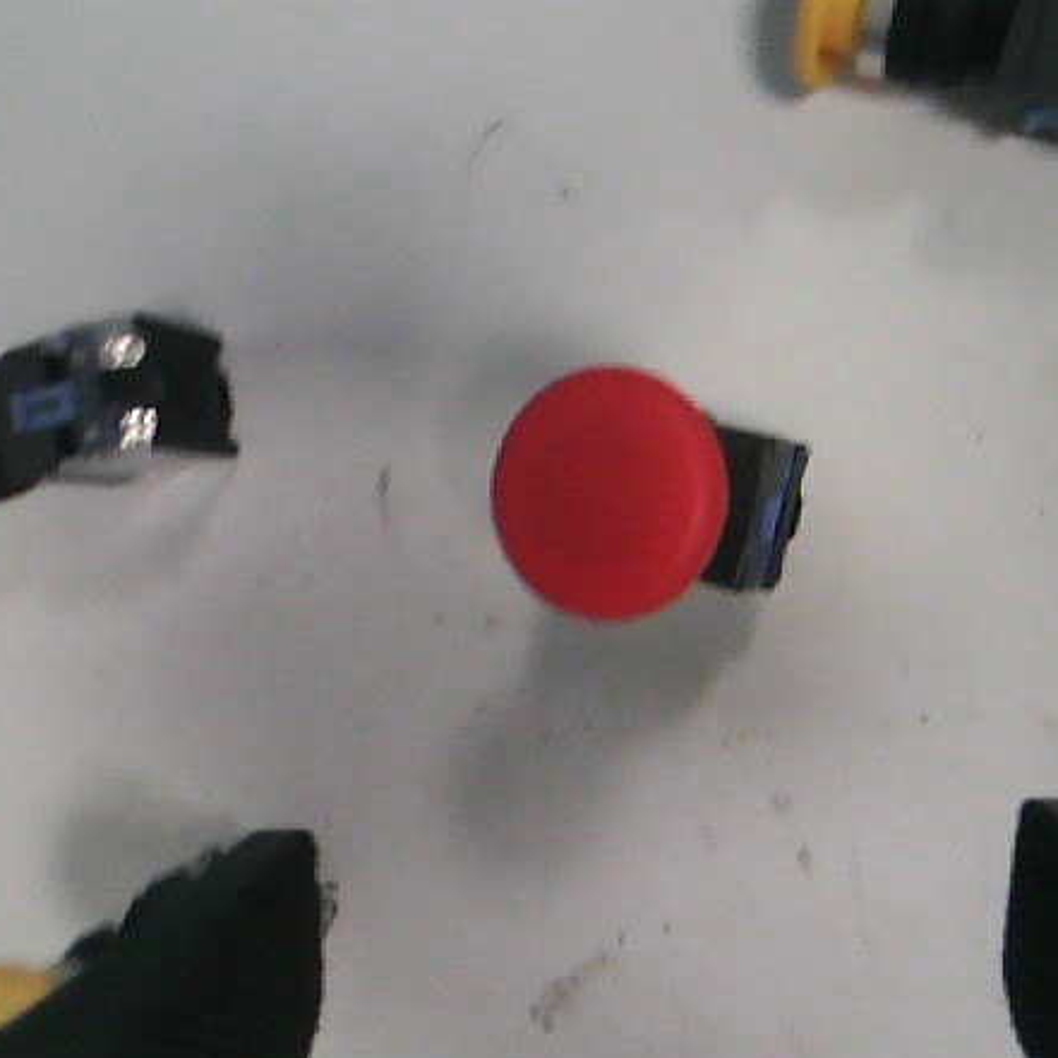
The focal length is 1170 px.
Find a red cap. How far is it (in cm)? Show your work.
Position in the image: (610, 466)
Endpoints: (610, 368), (610, 617)
Span in pixels = 617 − 368 = 249 px
Real span ≈ 4.1 cm
Distance from the camera = focal length × real span / span in pixels = 1170 × 4.1 / 249 = 19.3 cm
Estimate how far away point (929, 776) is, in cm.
25.0
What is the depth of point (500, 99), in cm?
26.9
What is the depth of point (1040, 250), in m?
0.240
